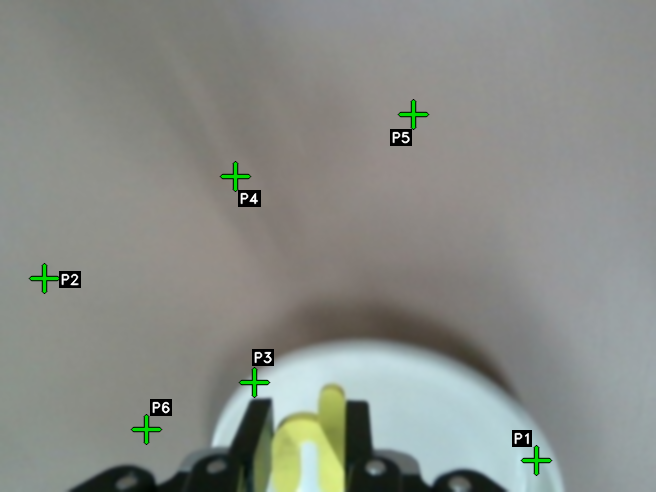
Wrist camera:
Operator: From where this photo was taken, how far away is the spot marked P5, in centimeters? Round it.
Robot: The spot marked P5 sits about 23 cm away.
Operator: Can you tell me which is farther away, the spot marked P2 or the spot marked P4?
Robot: Probably the spot marked P2.
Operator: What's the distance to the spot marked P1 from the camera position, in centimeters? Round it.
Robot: About 26 cm from the camera.
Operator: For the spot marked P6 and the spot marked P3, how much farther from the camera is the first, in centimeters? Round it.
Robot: Roughly 5 cm.
